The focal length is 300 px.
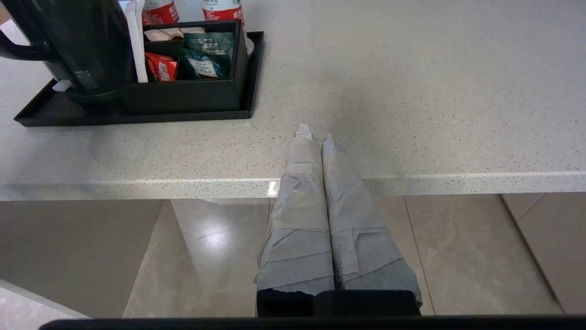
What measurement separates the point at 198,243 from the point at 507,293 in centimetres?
124.0

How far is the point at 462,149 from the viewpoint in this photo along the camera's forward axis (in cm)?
36.1

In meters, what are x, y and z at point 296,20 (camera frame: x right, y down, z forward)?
(0.004, -0.288, 0.582)

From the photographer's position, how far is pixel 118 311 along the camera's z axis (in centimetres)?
110.8

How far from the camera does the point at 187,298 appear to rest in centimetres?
113.7

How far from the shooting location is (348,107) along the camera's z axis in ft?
1.358

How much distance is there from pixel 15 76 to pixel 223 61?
1.307ft

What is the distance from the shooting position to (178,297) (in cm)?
114.2

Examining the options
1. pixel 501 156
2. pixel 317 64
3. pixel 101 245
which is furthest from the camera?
pixel 101 245

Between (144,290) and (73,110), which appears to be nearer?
(73,110)

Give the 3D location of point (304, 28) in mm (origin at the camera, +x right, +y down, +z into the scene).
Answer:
(19, -262, 559)

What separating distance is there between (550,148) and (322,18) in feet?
1.445

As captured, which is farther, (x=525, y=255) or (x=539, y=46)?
(x=525, y=255)

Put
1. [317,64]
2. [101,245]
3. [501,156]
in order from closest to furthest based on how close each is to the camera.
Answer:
[501,156]
[317,64]
[101,245]

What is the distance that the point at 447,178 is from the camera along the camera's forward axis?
342 millimetres

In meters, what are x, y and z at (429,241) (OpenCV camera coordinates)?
(0.568, 0.315, 1.236)

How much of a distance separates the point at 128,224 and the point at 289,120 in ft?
3.410

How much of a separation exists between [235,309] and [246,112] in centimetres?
93.9

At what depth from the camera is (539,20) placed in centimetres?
55.0

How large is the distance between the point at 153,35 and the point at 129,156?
19.8 centimetres

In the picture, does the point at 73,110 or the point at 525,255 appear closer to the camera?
the point at 73,110

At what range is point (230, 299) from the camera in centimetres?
112.3

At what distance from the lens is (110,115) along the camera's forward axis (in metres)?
0.417
